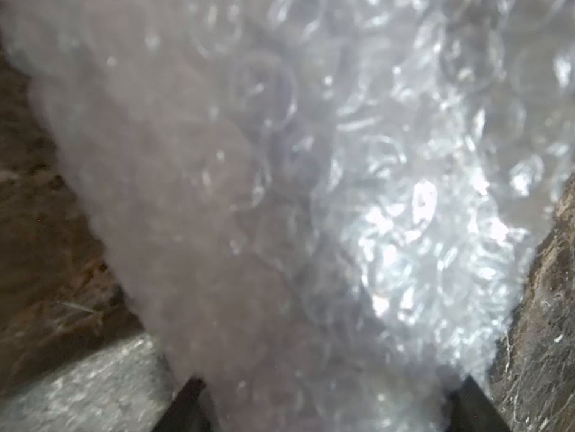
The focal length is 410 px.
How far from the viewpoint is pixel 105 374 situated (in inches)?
4.45

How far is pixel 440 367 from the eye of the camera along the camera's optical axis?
0.275 ft

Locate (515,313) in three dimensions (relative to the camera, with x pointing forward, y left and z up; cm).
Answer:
(20.9, -11.9, -4.7)

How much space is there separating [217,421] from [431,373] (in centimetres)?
4.4

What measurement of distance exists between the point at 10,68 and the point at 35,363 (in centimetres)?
6.2

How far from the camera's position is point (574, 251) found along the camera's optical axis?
0.224 meters

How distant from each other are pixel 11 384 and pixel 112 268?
3.0 cm

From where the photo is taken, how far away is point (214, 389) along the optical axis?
0.091 meters

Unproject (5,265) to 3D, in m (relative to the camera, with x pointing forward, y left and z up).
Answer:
(0.094, 0.059, -0.009)

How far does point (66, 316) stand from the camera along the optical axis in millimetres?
104

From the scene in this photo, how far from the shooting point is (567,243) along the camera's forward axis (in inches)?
8.59

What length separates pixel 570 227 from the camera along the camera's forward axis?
0.706 ft

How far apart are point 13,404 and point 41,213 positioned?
0.042 metres

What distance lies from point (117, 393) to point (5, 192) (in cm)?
5.6

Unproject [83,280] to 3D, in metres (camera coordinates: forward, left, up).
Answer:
(0.103, 0.046, -0.013)

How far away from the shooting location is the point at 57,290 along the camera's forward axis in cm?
10.1

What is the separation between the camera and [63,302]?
0.102m
